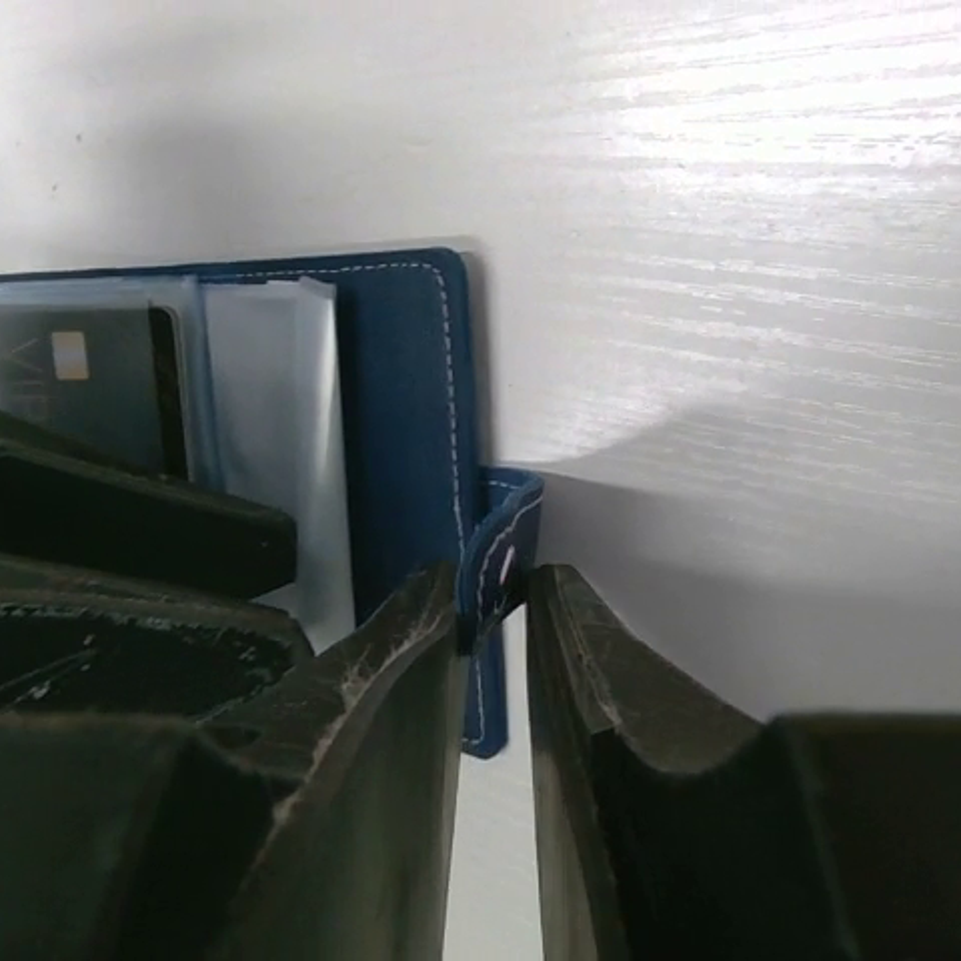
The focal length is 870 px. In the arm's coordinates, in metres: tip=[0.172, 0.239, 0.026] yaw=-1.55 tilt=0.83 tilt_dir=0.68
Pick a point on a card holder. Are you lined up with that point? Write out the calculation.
Card holder: at (437, 509)
Spot straight below the gripper: (495, 582)
Error right in the image ≈ -0.023 m
Error up in the image ≈ 0.006 m
Image right, in the arm's axes = (cos(yaw), sin(yaw)) = (cos(-1.55), sin(-1.55)) = (0.021, -1.000)
Image up, in the arm's axes = (-sin(yaw), cos(yaw)) = (1.000, 0.021)
Move = error right × image right + error up × image up = -0.023 × (0.021, -1.000) + 0.006 × (1.000, 0.021) = (0.006, 0.023) m
Target = tip + move = (0.172, 0.239) + (0.006, 0.023) = (0.178, 0.262) m
Distance to move = √(0.006² + 0.023²) = 0.024 m
Lined up (within 0.02 m)? 0.024 ≥ 0.02, so no
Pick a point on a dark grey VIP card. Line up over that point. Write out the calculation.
Dark grey VIP card: at (77, 365)
Spot straight below the gripper: (495, 582)
Error right in the image ≈ -0.118 m
Error up in the image ≈ 0.028 m
Image right, in the arm's axes = (cos(yaw), sin(yaw)) = (cos(-1.55), sin(-1.55)) = (0.021, -1.000)
Image up, in the arm's axes = (-sin(yaw), cos(yaw)) = (1.000, 0.021)
Move = error right × image right + error up × image up = -0.118 × (0.021, -1.000) + 0.028 × (1.000, 0.021) = (0.026, 0.119) m
Target = tip + move = (0.172, 0.239) + (0.026, 0.119) = (0.198, 0.358) m
Distance to move = √(0.026² + 0.119²) = 0.122 m
Lined up to begin with (within 0.02 m)? 0.122 ≥ 0.02, so no
